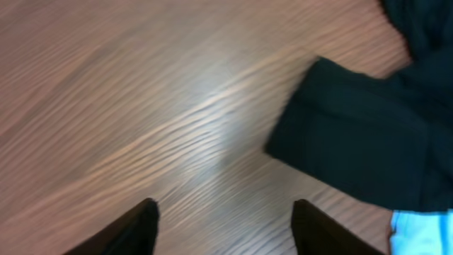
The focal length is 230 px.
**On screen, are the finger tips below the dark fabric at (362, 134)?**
yes

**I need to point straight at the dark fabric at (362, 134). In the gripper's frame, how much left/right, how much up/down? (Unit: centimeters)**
right 15.4 and down 4.3

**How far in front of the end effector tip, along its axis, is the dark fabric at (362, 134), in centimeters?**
15.9

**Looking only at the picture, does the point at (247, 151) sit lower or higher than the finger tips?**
higher

